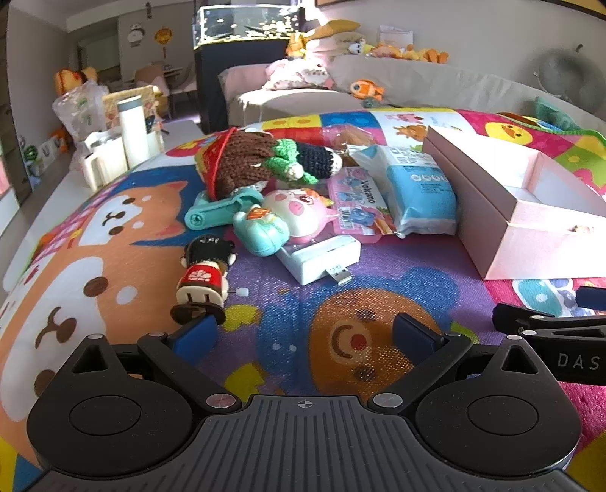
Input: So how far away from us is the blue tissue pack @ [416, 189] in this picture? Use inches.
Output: about 8.2 in
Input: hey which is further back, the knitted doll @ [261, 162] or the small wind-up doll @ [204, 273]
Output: the knitted doll
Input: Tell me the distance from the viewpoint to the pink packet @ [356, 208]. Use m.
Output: about 0.216 m
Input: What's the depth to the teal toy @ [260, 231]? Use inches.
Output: about 6.7 in
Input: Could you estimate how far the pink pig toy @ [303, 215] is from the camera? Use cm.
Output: about 17.7 cm
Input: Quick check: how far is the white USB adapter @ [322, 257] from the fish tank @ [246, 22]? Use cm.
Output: about 258.4 cm
